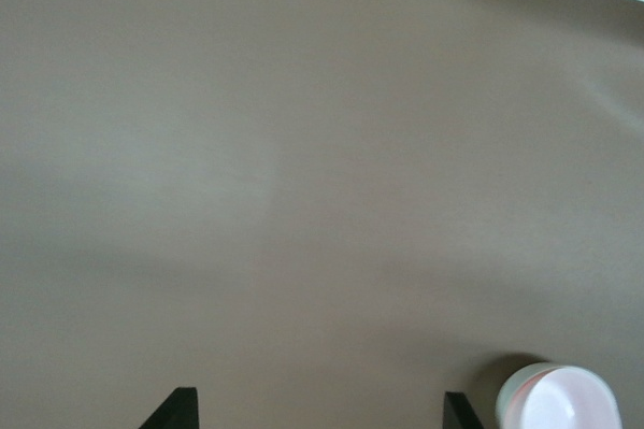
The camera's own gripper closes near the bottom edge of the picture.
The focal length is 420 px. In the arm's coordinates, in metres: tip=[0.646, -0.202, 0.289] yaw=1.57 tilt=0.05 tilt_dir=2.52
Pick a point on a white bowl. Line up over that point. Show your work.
White bowl: at (514, 383)
Where the gripper would land: (331, 301)
Offset right in the image ~ 0.192 m
Offset up in the image ~ -0.088 m
Image right, in the arm's axes = (cos(yaw), sin(yaw)) = (cos(1.57), sin(1.57)) = (0.001, 1.000)
Image up, in the arm's axes = (-sin(yaw), cos(yaw)) = (-1.000, 0.001)
Move = offset right * image right + offset up * image up = 0.192 * (0.001, 1.000) + (-0.088) * (-1.000, 0.001) = (0.088, 0.192) m
New position = tip + move = (0.646, -0.202) + (0.088, 0.192) = (0.734, -0.010) m
Distance to move = sqrt(0.088**2 + 0.192**2) = 0.211 m
Lined up to begin with (within 0.02 m)? 0.211 >= 0.02, so no
